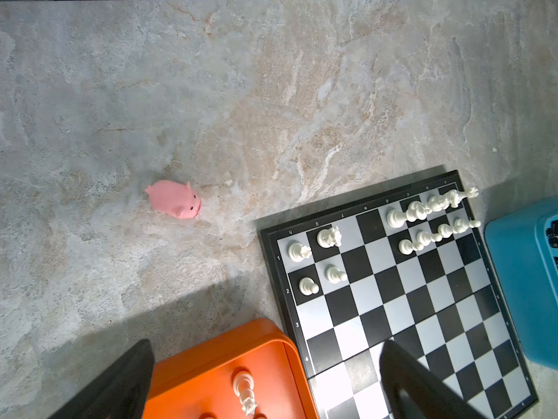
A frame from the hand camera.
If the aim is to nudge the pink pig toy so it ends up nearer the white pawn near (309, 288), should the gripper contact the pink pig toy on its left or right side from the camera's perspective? left
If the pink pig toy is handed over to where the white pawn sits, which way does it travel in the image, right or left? right
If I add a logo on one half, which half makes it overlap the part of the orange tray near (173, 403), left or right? left
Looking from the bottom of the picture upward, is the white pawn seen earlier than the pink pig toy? yes
